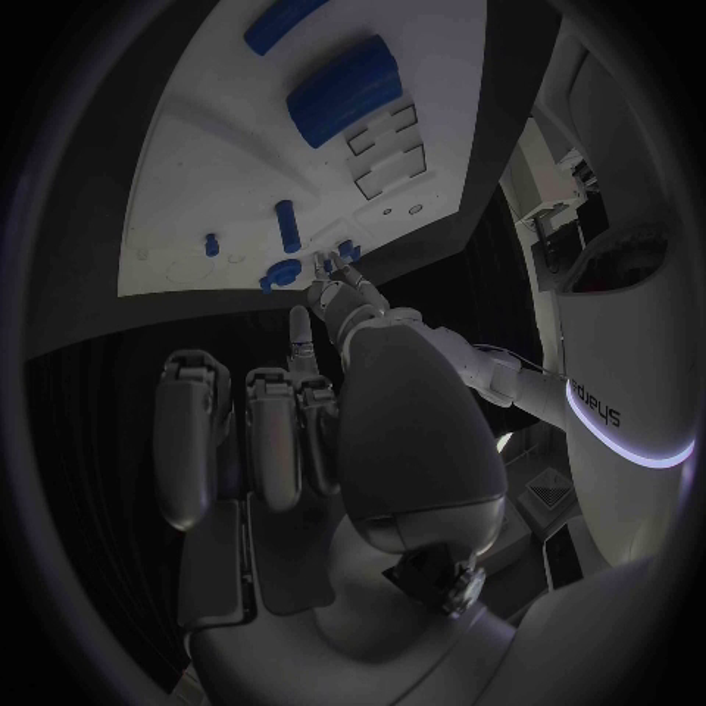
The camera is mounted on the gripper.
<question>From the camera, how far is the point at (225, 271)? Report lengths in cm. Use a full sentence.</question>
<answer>The point at (225, 271) has a depth from the camera of 23.9 centimetres.</answer>
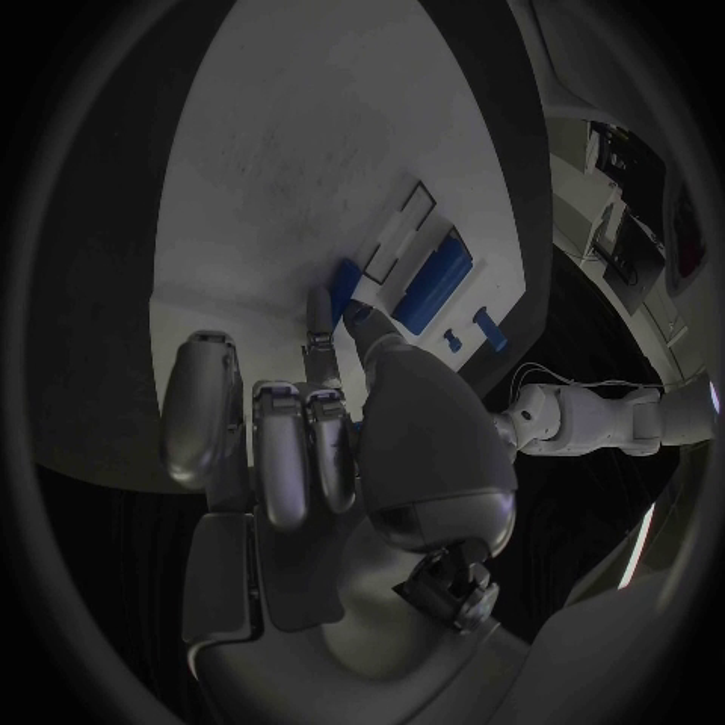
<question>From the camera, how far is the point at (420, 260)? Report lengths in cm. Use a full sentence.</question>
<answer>The point at (420, 260) has a depth from the camera of 12.7 centimetres.</answer>
